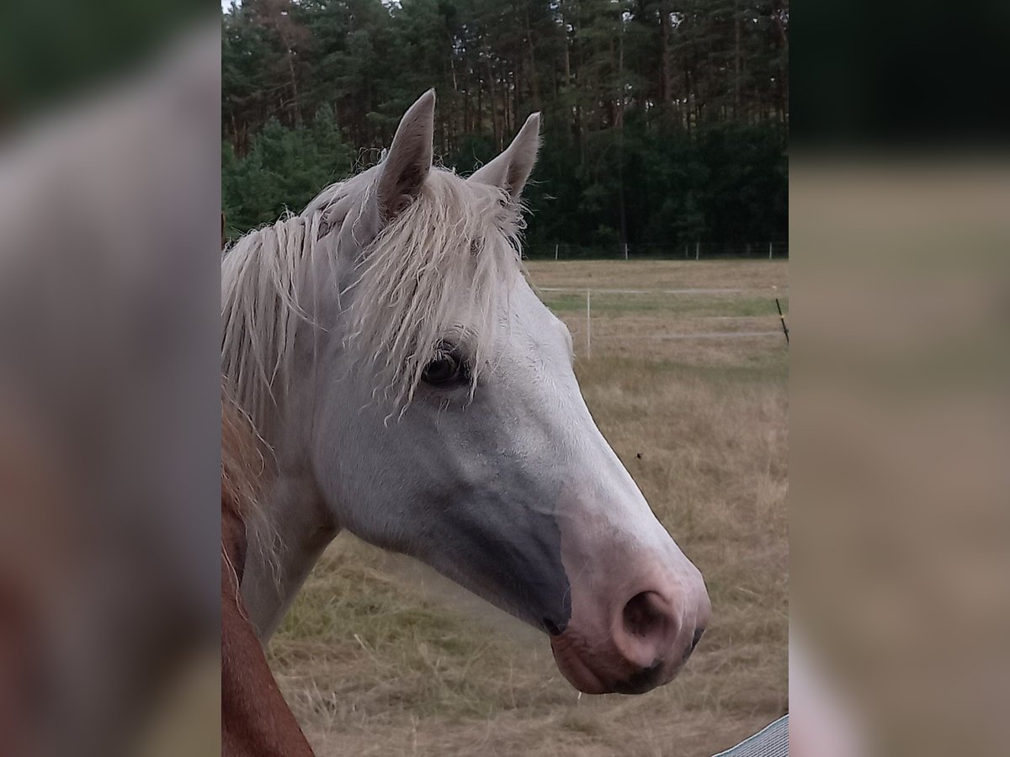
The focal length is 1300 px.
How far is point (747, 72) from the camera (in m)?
1.34
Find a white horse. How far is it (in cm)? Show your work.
Pixel: (448, 414)
Edge pixels: (306, 208), (641, 688)
Apparent span = √((641 − 306)² + (688 − 208)²) = 585 px
Physical span ≈ 56.0 cm
Distance = focal length × physical span ÷ apparent span = 1300 × 56.0 ÷ 585 = 124.4 cm
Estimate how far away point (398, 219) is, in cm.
121.8
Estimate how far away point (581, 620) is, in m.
1.25
